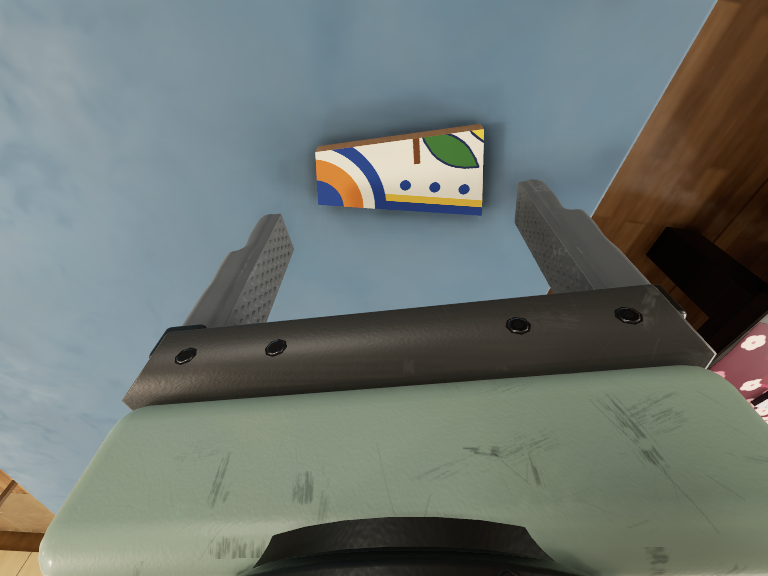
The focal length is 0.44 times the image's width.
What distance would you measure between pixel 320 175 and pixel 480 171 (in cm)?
7.9

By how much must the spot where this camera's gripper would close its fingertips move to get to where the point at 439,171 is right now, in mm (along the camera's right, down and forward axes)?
(21, -25, 13)

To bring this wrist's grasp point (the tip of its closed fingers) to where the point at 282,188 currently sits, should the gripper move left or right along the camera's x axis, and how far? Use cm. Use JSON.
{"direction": "left", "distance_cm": 6.1}

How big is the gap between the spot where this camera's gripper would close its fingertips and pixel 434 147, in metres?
0.039

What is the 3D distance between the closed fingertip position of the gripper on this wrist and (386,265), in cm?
6.3

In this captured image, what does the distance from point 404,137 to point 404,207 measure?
1.36 inches

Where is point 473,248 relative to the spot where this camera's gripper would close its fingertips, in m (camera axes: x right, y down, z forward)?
(0.047, 0.008, 0.052)

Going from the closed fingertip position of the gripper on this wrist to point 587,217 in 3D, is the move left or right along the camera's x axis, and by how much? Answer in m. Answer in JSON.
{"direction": "right", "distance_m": 0.062}

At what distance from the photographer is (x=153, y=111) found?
167 millimetres

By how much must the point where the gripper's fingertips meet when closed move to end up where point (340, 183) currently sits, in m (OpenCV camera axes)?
(-0.028, -0.021, 0.018)

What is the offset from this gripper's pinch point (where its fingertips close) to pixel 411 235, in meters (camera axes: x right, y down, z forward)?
(0.010, 0.001, 0.047)

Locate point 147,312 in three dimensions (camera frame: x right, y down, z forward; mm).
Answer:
(-167, 17, 249)

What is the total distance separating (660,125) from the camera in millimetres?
931

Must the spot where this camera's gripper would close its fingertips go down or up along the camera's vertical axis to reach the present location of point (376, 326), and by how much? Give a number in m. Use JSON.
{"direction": "down", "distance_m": 0.040}

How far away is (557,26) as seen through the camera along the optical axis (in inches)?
5.69

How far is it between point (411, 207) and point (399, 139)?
3.5cm

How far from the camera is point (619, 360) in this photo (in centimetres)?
6.1

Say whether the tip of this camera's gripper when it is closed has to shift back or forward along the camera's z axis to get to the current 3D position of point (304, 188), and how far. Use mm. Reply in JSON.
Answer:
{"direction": "forward", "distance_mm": 29}

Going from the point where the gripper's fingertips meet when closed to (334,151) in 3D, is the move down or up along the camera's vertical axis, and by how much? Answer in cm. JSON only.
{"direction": "up", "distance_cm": 3.3}

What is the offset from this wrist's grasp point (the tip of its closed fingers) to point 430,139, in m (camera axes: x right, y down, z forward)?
(0.015, -0.037, 0.004)
